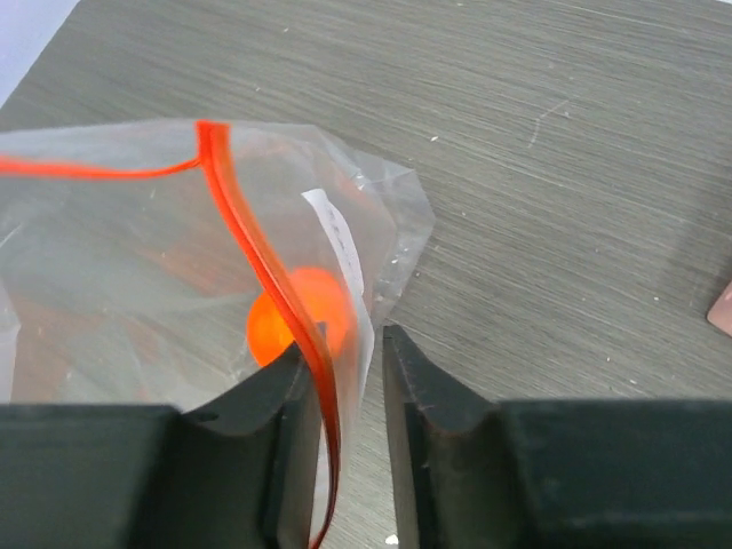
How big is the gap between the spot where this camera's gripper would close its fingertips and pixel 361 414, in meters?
0.216

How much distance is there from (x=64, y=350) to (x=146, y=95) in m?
0.272

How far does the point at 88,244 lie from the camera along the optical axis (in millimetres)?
435

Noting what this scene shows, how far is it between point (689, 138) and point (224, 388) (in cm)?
42.6

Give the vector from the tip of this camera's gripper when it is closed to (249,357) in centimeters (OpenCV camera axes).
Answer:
(-9.0, 4.7, 22.6)

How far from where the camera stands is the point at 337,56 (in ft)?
1.440

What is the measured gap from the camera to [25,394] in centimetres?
40.6

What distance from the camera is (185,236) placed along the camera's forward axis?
1.361 feet

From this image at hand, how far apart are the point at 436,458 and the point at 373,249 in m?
0.329

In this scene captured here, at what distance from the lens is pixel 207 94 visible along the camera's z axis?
457 millimetres

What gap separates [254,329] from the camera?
36.2cm

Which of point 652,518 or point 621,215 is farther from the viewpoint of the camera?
point 621,215

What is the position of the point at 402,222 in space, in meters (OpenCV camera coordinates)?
(0.036, -0.048, 0.381)

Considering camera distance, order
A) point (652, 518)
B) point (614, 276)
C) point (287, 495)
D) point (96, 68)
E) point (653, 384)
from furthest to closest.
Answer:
point (96, 68), point (614, 276), point (653, 384), point (287, 495), point (652, 518)

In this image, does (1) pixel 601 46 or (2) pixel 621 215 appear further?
(1) pixel 601 46

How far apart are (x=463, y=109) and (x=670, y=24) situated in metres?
0.188

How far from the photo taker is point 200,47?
47.6cm

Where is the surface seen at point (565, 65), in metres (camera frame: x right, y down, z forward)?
(0.181, -0.188, 0.391)

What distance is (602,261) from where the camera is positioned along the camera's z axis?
34.2cm

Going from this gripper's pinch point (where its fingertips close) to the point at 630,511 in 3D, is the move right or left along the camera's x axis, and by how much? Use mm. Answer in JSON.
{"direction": "right", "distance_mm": 21}

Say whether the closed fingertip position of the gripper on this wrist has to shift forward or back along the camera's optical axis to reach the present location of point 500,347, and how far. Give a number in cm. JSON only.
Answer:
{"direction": "forward", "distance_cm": 19.1}

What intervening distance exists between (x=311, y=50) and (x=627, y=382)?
1.334 feet

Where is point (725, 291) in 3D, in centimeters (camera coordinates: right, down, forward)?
(26.0, 0.8, 31.5)

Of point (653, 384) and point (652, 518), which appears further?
point (653, 384)

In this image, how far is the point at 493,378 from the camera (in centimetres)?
33.6

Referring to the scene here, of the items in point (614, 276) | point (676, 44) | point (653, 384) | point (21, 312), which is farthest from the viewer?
point (21, 312)

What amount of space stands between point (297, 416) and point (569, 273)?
12.28 inches
